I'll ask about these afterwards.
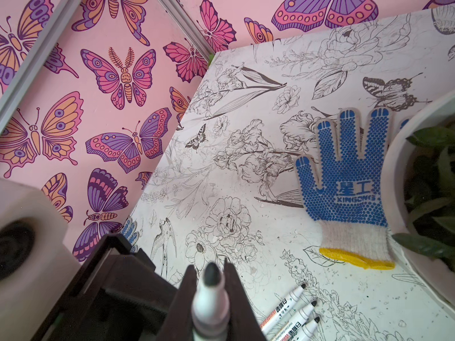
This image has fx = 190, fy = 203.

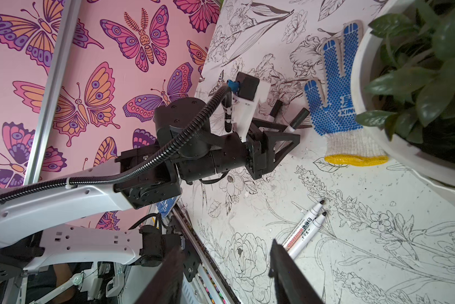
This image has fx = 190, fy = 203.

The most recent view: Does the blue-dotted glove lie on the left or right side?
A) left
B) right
B)
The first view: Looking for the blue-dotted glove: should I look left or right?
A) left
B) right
B)
